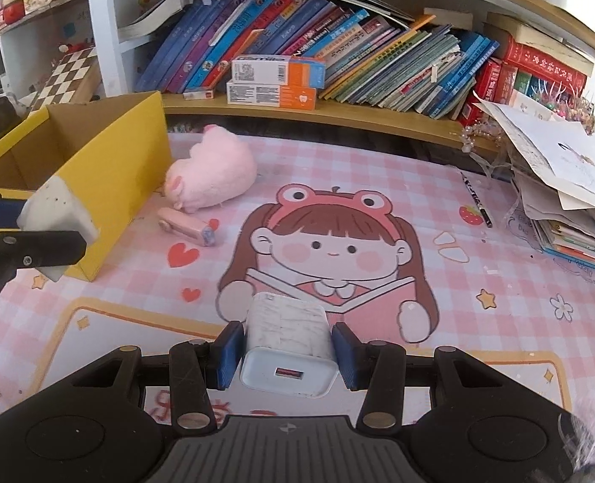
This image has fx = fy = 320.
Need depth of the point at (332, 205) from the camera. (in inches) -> 14.7 in
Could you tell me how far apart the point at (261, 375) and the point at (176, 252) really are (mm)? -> 221 mm
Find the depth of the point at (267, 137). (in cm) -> 48.2 cm
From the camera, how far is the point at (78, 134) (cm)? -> 38.8 cm
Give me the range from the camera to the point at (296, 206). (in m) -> 0.368 m
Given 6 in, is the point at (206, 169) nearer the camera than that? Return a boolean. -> false
